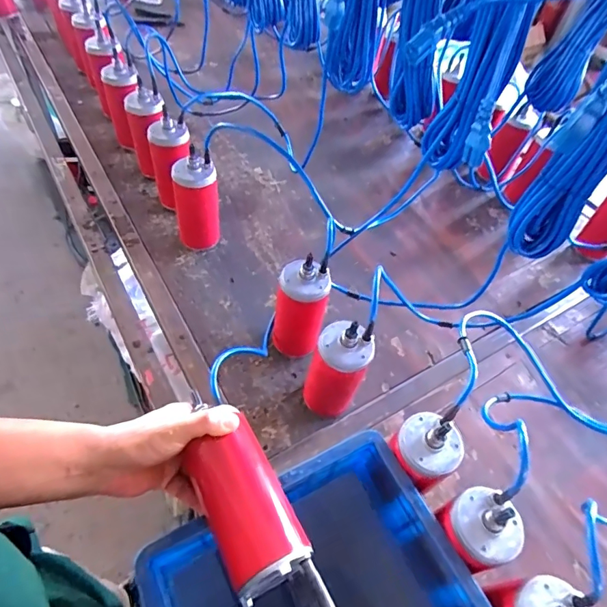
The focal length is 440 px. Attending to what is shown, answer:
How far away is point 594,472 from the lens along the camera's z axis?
27.06 inches

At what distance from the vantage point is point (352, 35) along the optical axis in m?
0.630

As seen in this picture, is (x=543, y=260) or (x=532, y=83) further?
(x=543, y=260)

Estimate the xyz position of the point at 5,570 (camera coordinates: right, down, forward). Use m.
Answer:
(-0.212, 0.190, 0.314)

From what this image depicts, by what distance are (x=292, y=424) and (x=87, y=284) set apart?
1066 mm

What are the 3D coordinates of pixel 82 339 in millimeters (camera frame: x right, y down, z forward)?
(-830, 135, 1653)

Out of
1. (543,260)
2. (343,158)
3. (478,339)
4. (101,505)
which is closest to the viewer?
(478,339)

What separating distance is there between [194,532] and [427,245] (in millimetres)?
709

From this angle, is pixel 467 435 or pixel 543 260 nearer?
pixel 467 435

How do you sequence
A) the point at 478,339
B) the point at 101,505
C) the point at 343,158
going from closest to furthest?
the point at 478,339 < the point at 343,158 < the point at 101,505

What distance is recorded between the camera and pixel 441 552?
0.468m

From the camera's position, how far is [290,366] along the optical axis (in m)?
0.738

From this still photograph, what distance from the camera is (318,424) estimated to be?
684mm

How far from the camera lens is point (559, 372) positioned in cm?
79.7

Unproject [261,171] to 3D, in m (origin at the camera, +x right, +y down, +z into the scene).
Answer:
(-0.099, -0.309, 1.035)

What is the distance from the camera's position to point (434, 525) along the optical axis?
47.7 centimetres

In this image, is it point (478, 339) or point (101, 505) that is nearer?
point (478, 339)

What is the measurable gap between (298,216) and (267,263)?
0.156 metres

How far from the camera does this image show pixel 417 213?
990 millimetres

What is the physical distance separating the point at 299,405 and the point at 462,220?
1.925 feet

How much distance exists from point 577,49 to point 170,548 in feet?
2.841

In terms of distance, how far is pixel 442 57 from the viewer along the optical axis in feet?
1.799

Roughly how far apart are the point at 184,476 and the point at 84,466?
0.370 ft
